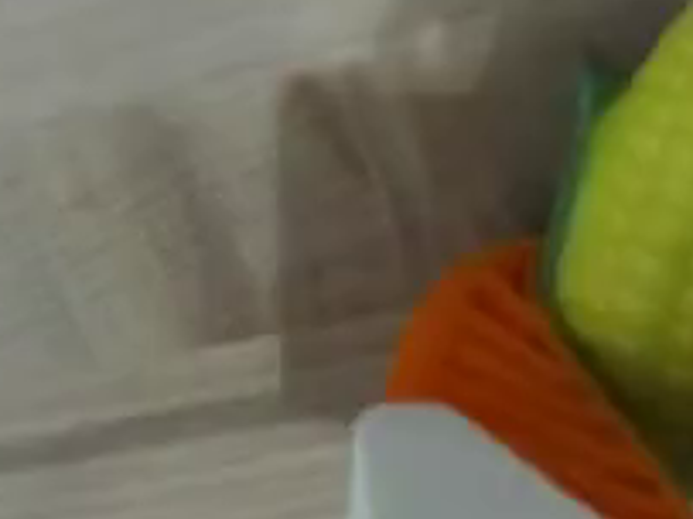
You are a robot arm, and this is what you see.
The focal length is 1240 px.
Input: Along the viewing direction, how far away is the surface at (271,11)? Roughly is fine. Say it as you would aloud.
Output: Nineteen centimetres.
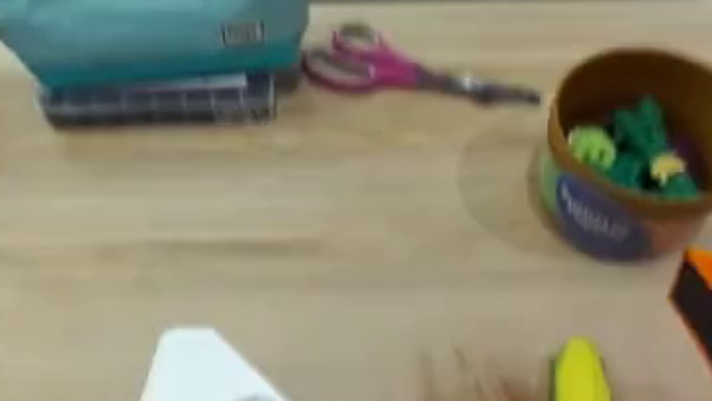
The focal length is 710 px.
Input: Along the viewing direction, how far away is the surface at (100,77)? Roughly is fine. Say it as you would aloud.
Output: Sixty centimetres.
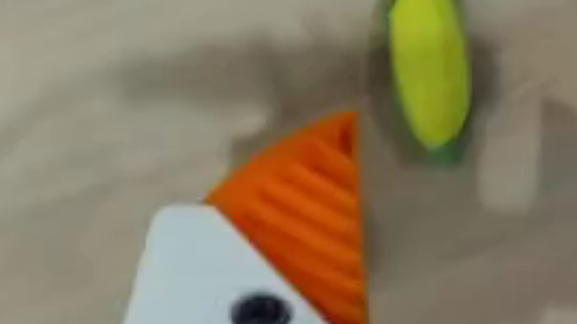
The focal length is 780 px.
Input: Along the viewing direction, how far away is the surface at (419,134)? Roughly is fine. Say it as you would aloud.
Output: Thirty-five centimetres.
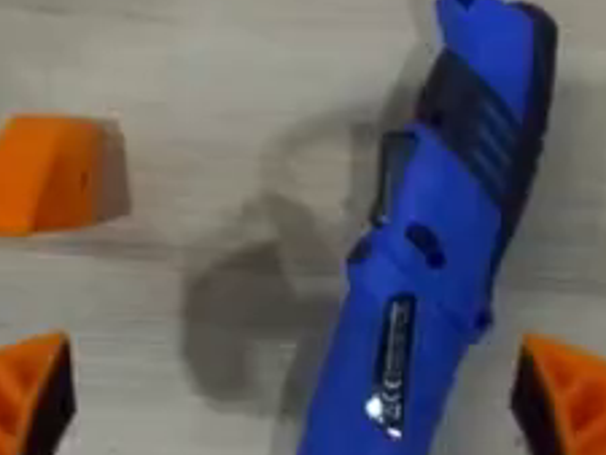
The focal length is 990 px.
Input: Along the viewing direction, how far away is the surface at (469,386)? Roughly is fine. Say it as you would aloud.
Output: Thirty-eight centimetres.
